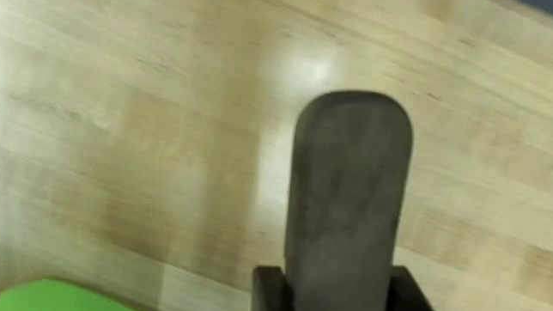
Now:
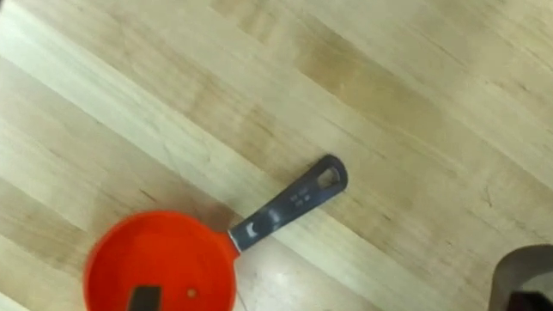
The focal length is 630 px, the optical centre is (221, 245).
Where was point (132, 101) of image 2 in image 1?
out of view
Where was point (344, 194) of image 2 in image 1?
out of view
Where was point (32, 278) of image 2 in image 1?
out of view
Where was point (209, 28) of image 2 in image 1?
out of view
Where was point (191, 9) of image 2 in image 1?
out of view
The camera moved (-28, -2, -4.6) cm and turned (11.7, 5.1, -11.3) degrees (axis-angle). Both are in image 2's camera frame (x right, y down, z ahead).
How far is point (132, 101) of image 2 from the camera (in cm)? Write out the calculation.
Match in image 1: out of view, so can't triangulate
Depth by eye ≈ 32.4 cm
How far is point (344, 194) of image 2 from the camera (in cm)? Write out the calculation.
Match in image 1: out of view, so can't triangulate
Depth by eye ≈ 33.7 cm
